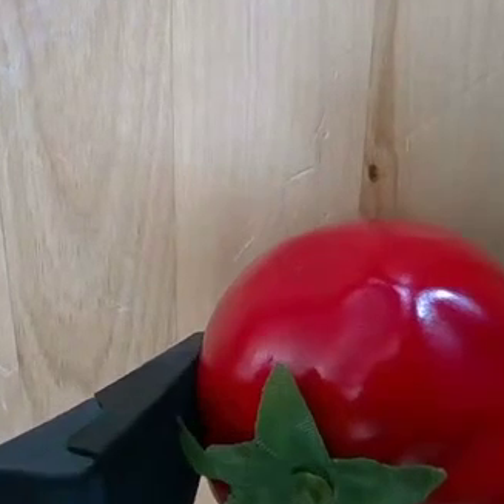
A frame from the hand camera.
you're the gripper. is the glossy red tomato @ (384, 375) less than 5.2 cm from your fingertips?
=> yes
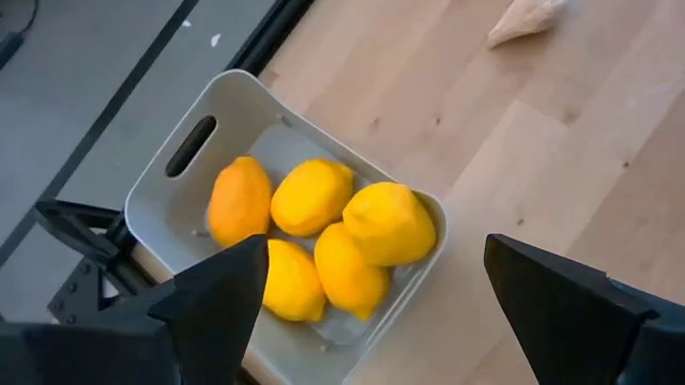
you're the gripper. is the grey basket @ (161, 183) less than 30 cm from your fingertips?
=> yes
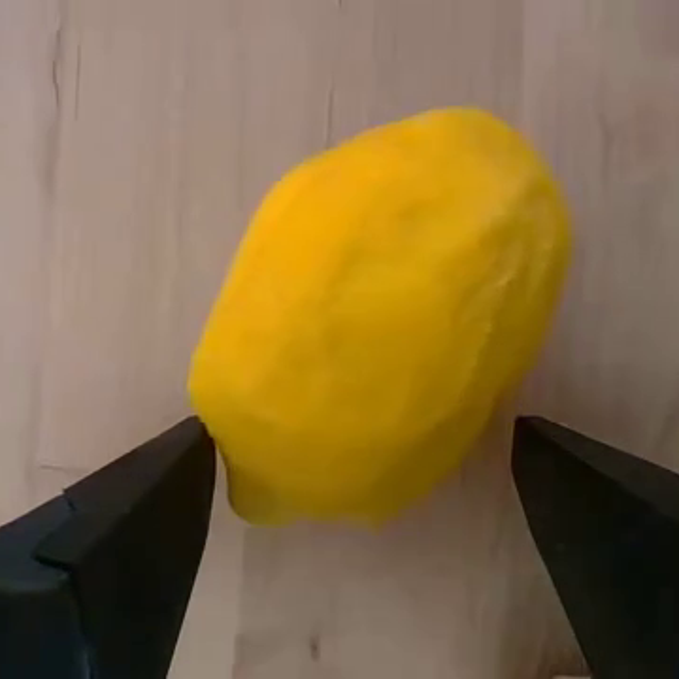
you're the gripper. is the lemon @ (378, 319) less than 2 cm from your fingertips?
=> no
